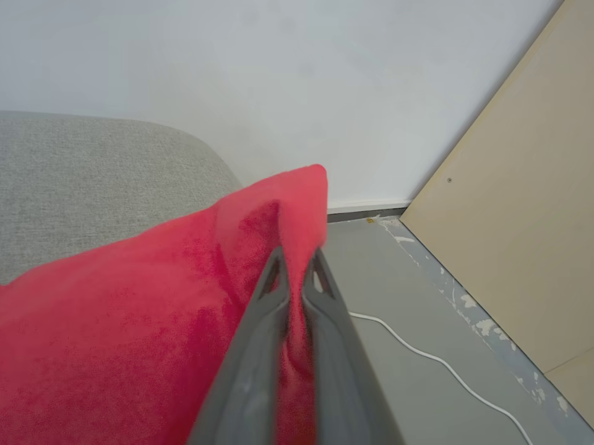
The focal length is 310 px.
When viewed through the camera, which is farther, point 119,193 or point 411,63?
point 411,63

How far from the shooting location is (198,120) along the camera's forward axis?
465 millimetres

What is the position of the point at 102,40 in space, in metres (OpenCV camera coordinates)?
(-0.220, -0.206, 0.360)

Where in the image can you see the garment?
(127,334)

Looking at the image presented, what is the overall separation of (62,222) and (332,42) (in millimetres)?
435

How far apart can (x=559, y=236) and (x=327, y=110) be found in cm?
54.6

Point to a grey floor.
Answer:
(398, 371)

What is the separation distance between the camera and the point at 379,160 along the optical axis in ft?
2.259

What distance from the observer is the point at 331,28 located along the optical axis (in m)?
0.458

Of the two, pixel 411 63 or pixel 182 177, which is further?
pixel 411 63

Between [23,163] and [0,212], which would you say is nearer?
[0,212]

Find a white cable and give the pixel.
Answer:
(448, 367)

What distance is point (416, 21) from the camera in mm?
498

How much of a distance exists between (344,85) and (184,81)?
9.99 inches

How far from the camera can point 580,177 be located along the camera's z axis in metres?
0.581

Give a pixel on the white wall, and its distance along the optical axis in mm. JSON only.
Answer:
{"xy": [220, 62], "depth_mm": 429}

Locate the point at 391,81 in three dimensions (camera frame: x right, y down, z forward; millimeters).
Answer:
(170, -251, 552)

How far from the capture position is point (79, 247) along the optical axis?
0.183 metres

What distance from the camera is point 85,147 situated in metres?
0.264

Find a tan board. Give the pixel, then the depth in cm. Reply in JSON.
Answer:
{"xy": [579, 203], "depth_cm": 58.2}

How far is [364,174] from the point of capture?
2.268 feet

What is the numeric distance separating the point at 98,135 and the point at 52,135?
0.036 meters
